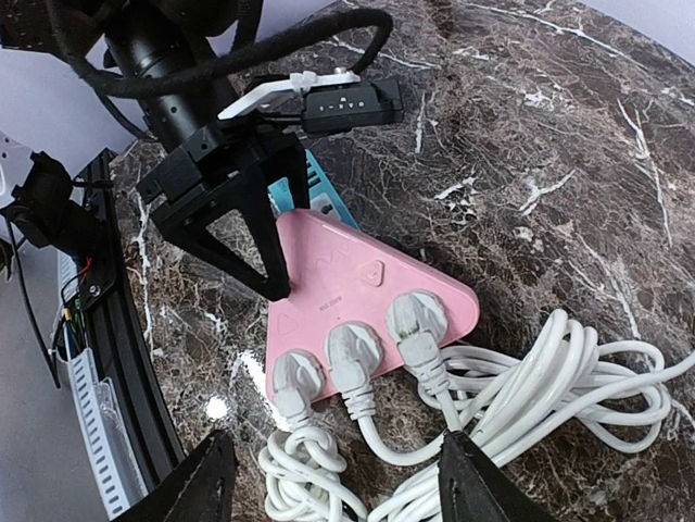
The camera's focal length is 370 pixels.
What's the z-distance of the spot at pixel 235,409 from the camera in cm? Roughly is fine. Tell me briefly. 28 centimetres, roughly.
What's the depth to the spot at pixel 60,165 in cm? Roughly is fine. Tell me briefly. Looks like 34 centimetres.
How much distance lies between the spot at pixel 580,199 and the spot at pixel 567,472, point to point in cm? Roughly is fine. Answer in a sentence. I get 21 centimetres.
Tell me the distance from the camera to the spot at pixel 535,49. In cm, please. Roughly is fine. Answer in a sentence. It's roughly 34 centimetres from the lens.
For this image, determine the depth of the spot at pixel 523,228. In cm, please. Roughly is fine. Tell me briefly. 27 centimetres.
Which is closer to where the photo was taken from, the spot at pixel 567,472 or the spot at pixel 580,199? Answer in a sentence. It looks like the spot at pixel 567,472 is nearer.
